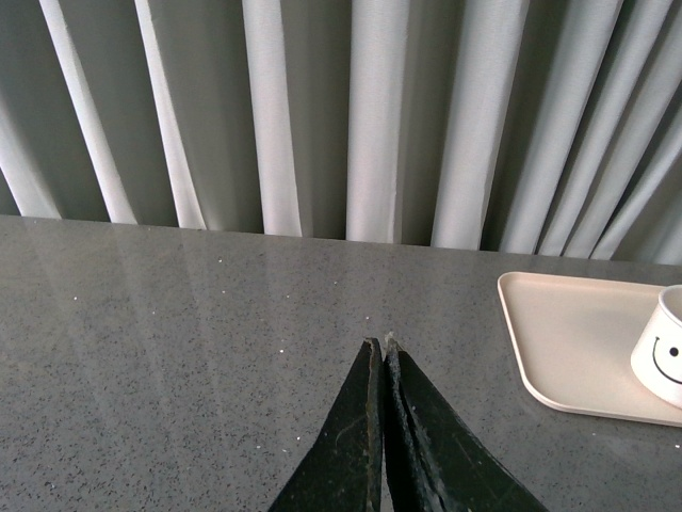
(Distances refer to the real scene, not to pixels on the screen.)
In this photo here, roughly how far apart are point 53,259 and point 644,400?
73.1 centimetres

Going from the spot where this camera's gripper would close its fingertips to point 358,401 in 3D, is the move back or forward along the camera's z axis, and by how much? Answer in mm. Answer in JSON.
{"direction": "back", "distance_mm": 26}

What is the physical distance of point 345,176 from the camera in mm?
637

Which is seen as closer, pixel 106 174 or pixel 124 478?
pixel 124 478

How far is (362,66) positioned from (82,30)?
346mm

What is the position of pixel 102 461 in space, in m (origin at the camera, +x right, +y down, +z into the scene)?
(-0.188, 0.158, 0.334)

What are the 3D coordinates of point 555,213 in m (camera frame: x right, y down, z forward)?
(0.306, -0.068, 0.598)

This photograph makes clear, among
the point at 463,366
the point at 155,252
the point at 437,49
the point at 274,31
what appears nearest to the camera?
the point at 463,366

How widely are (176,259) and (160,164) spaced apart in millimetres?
160

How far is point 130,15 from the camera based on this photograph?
53.3 centimetres

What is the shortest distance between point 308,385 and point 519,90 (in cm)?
44.0

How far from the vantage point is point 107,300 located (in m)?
0.516

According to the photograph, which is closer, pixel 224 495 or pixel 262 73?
pixel 224 495

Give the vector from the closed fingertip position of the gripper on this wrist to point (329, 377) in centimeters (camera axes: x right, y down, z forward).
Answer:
(-1.9, 9.1, 31.3)

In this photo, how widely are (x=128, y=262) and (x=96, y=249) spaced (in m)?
0.073

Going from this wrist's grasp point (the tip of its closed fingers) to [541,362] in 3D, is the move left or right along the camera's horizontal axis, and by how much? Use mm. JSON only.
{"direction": "right", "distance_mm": 201}

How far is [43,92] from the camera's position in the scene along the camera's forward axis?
1.992ft

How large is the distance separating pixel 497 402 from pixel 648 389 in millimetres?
156

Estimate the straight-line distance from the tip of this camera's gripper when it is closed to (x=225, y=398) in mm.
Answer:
326

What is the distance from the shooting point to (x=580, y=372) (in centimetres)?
42.7

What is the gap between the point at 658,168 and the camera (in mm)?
537

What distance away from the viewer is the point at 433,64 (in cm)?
52.7

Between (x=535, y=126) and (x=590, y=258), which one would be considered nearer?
(x=535, y=126)

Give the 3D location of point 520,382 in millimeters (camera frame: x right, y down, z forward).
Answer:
(177, 118, 415)

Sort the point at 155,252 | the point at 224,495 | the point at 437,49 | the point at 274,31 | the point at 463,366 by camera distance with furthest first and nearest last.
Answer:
the point at 155,252 > the point at 437,49 > the point at 274,31 > the point at 463,366 > the point at 224,495

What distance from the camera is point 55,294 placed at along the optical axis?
0.525 m

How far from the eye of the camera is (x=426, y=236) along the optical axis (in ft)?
2.209
